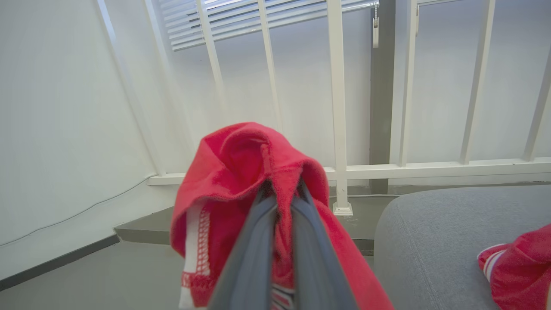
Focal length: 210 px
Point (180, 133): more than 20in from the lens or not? yes
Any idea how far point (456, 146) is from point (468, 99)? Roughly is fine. 7in
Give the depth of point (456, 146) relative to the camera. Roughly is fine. 33in
